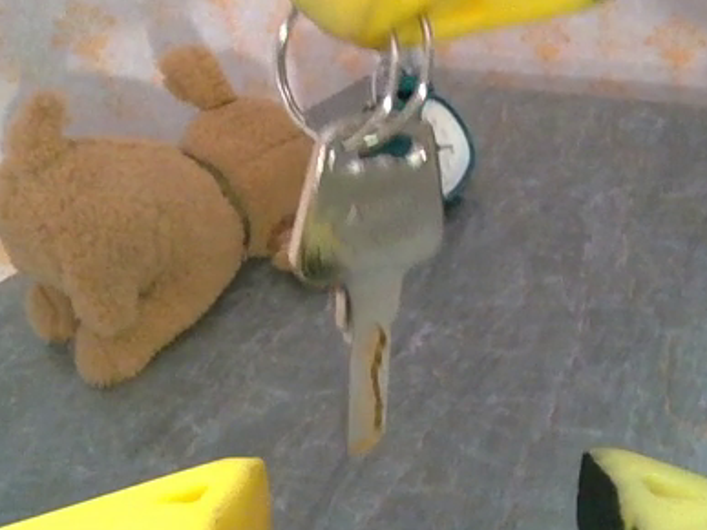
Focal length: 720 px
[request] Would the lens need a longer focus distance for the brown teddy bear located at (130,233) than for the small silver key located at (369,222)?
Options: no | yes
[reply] yes
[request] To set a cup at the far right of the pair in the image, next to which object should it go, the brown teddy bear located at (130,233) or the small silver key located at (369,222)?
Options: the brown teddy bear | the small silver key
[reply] the small silver key
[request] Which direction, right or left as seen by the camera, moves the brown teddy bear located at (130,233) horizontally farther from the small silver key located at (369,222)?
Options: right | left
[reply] left
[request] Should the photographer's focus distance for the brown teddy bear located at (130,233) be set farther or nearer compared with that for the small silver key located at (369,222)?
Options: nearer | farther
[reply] farther
